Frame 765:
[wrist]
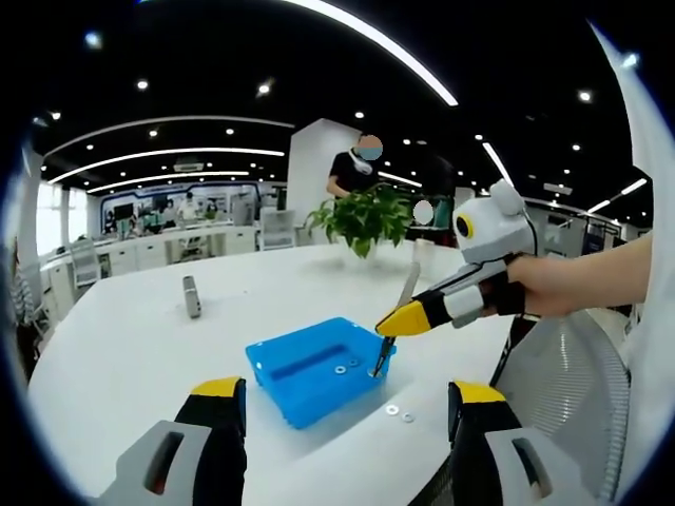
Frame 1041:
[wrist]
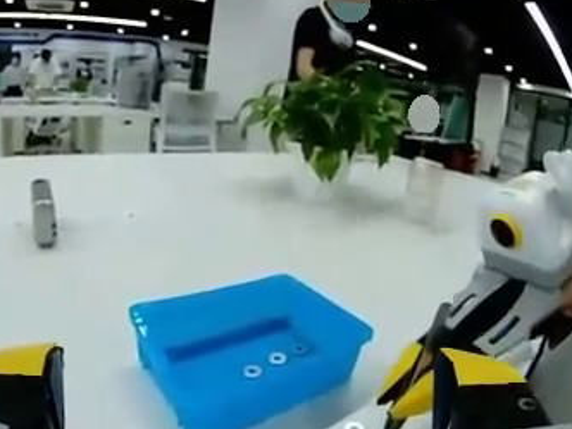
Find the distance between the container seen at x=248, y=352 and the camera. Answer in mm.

Roughly 316 millimeters.

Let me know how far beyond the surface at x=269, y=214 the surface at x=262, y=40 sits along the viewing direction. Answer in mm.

My estimate is 2218 millimeters.

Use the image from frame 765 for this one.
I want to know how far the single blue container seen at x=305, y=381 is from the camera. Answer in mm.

Looks like 276 millimeters.

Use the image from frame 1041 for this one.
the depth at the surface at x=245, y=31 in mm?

About 3114 millimeters.

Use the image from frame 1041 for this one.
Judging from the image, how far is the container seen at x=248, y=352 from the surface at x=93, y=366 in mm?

approx 138 millimeters

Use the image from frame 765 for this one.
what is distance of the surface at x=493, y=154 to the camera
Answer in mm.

It's roughly 2996 millimeters from the lens.

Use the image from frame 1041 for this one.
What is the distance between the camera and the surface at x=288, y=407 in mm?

Estimated at 256 millimeters.

